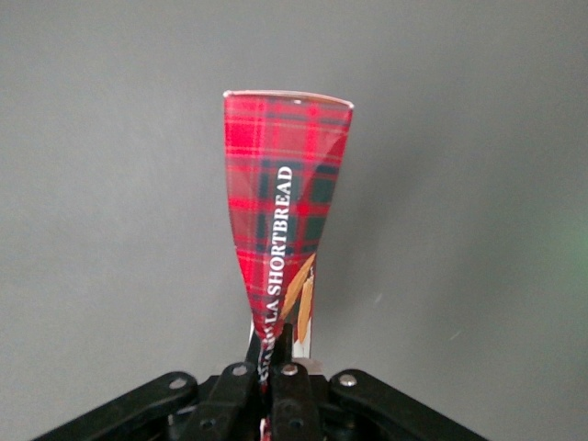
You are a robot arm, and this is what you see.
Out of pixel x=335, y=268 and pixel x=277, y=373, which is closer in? Pixel x=277, y=373.
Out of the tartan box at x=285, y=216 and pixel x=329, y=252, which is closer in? The tartan box at x=285, y=216.
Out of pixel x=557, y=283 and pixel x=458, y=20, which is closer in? Pixel x=458, y=20.
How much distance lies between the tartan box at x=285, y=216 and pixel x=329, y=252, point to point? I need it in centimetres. 27.2 centimeters.
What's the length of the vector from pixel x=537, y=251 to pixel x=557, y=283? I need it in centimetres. 5.3 centimeters.
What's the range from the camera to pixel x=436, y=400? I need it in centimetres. 43.9 centimeters.
